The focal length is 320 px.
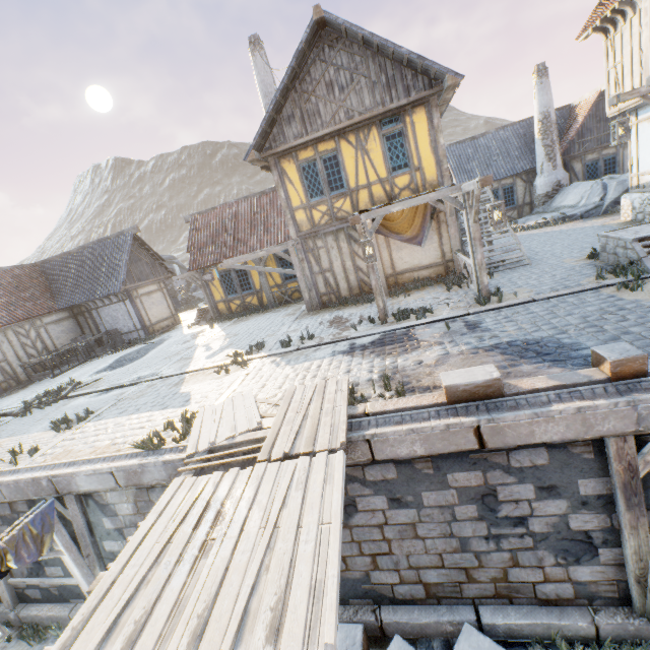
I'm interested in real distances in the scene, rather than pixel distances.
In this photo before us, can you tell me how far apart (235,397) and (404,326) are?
445cm

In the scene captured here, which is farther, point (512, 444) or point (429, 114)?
point (429, 114)

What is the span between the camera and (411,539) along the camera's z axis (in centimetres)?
489

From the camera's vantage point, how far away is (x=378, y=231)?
11852 millimetres

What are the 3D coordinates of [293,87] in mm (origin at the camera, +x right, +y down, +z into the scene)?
(-1051, -7793, 10680)

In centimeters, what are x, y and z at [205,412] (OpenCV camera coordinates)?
(-244, 179, 664)

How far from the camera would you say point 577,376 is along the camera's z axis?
428 centimetres

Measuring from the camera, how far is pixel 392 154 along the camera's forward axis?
11031 mm

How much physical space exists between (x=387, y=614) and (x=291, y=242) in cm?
1092

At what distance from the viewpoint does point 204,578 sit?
9.37 feet

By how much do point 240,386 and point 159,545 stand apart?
4459 mm

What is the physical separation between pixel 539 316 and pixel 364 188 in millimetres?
7350

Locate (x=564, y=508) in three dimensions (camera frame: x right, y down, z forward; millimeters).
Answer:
(3188, 2444, 4332)

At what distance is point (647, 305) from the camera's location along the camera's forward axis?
591 cm

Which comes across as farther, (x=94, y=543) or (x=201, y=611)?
(x=94, y=543)

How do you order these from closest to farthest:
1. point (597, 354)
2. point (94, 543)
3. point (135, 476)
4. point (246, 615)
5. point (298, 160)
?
1. point (246, 615)
2. point (597, 354)
3. point (135, 476)
4. point (94, 543)
5. point (298, 160)

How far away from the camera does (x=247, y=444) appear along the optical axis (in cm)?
501

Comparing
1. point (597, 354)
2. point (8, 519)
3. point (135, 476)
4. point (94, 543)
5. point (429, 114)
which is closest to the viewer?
point (597, 354)

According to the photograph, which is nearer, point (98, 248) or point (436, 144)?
point (436, 144)

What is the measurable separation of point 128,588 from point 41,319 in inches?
762

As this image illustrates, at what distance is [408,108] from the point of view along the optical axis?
10.5m

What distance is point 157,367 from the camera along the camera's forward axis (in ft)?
38.6

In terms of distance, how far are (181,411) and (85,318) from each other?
15.9 metres
